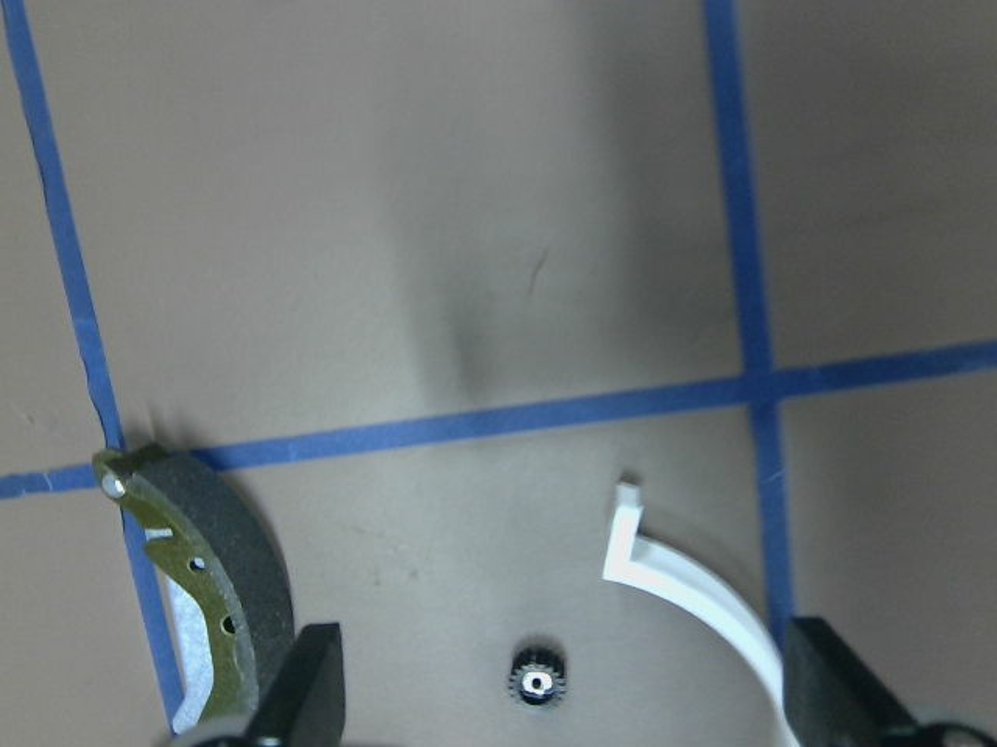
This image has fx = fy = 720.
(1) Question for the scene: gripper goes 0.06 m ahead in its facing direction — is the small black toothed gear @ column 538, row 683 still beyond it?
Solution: yes
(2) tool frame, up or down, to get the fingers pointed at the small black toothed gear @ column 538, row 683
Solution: down
